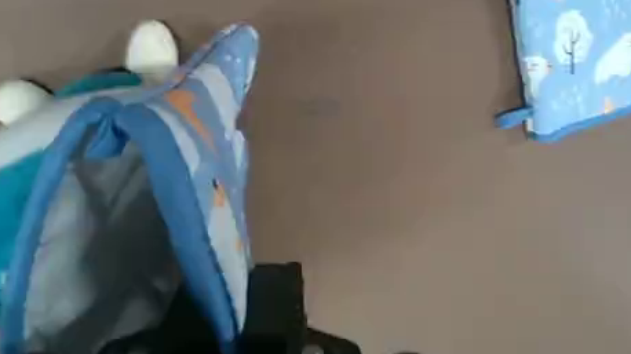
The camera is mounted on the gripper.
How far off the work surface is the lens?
39.5 centimeters.
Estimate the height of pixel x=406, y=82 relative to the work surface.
0.0 centimeters.
